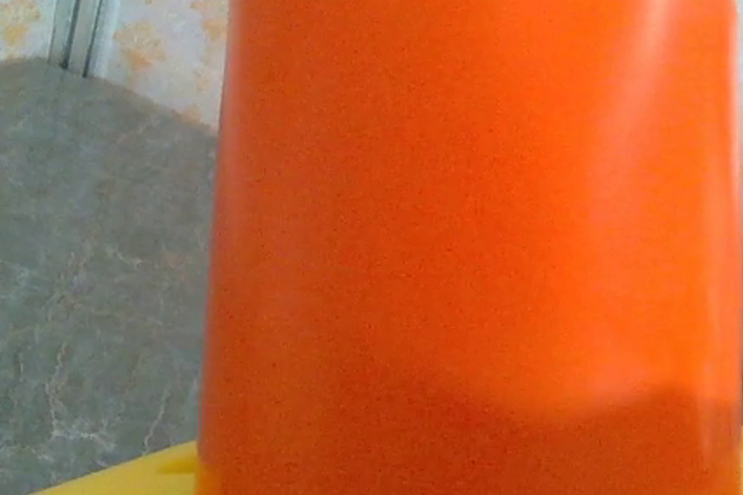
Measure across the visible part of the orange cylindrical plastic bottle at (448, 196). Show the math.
Actual span ~ 4.4 cm
Opposite edges: (217, 196), (736, 196)
Span in pixels = 736 - 217 = 519 px
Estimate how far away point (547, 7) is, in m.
0.049
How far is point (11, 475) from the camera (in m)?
0.276
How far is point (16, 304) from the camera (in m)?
0.357
